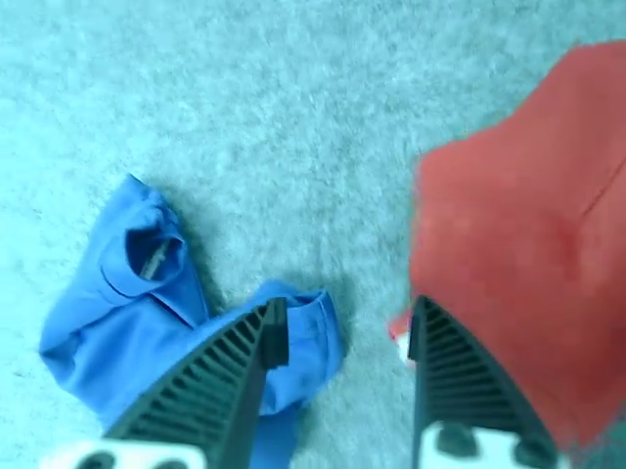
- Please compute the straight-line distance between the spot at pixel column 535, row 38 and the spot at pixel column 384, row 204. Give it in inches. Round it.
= 5
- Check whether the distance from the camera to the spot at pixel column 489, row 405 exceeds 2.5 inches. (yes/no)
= Yes.
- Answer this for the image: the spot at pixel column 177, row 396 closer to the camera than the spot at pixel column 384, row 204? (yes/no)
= Yes.
